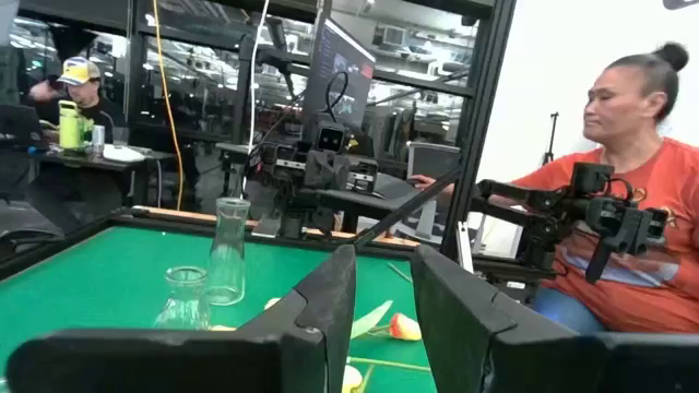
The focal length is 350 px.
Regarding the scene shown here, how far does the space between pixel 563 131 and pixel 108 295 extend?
3.855 m

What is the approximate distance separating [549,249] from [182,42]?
353.8 centimetres

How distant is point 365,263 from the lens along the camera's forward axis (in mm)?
756

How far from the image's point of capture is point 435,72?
141.12 inches

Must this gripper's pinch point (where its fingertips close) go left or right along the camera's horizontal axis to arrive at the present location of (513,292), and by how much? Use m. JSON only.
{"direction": "right", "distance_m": 0.375}

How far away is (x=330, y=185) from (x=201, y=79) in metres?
3.318

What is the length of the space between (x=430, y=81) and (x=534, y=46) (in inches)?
38.05

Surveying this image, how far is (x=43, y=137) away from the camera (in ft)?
6.362

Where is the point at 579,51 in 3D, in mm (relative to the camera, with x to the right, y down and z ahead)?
(2046, -1339, 3161)

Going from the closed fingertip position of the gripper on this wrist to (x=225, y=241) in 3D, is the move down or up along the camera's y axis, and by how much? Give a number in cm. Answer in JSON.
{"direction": "down", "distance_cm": 3.8}

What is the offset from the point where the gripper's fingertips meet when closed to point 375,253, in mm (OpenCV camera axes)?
(41, 102, 692)

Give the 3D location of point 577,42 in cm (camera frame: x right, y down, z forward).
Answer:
(201.3, -141.9, 314.1)

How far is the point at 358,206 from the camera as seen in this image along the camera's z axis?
115.7cm

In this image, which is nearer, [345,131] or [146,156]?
[345,131]

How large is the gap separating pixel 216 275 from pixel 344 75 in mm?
1109

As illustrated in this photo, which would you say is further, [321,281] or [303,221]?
[303,221]

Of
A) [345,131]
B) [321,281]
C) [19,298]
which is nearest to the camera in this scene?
[321,281]

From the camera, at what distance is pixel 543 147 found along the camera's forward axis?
3473mm

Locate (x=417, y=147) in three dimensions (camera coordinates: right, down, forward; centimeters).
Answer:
(44.5, -35.8, 241.8)

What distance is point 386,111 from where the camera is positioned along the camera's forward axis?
367.2 cm

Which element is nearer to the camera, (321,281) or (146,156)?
(321,281)

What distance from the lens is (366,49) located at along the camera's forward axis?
155.3 centimetres

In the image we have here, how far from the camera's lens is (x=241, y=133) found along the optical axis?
56.08 inches

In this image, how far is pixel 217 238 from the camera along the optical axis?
0.493 metres

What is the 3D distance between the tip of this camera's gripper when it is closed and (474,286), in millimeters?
38

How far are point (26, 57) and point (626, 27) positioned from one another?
5.074 m

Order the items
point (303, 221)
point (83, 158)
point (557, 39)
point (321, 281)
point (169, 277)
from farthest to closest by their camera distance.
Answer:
point (557, 39), point (83, 158), point (303, 221), point (169, 277), point (321, 281)
